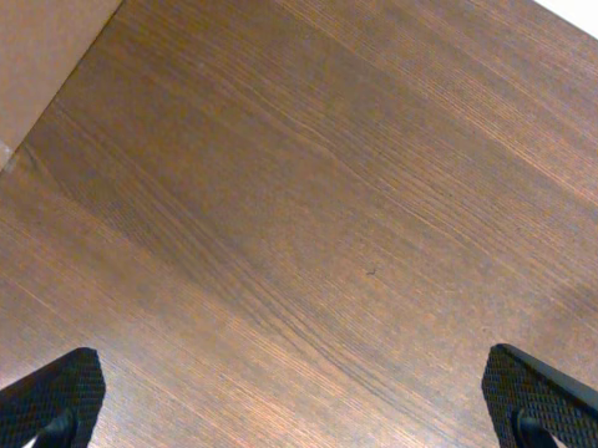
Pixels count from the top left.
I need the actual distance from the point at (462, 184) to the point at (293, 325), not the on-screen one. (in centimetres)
21.2 centimetres

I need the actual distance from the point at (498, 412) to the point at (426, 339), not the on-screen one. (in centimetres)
30.7 centimetres

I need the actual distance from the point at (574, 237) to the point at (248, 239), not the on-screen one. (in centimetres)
31.4 centimetres

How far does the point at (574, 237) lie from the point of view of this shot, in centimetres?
38.7 centimetres

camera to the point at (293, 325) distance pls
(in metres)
0.382 metres

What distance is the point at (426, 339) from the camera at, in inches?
15.0 inches

